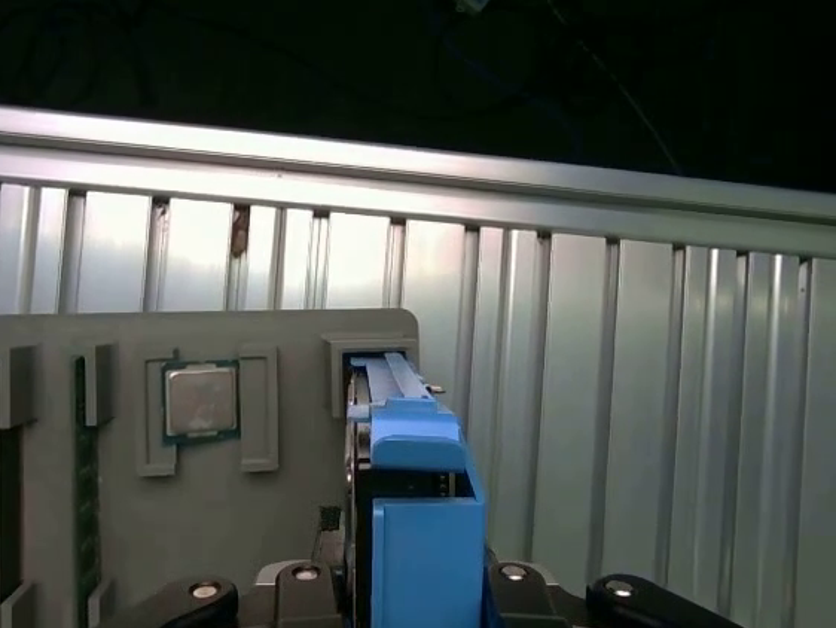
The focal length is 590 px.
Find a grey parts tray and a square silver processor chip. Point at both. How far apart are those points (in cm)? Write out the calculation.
Grey parts tray: pixel (162, 447), depth ≈ 27.4 cm
Square silver processor chip: pixel (198, 390), depth ≈ 27.6 cm
Gap across the image ≈ 3.1 cm
Depth gap = 27.6 − 27.4 = 0.2 cm
Total distance = √(gap across the image² + depth gap²) = √(3.1² + 0.2²) = 3.1 cm
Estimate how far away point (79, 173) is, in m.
0.288
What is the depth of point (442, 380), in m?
0.309
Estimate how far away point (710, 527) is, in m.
0.325
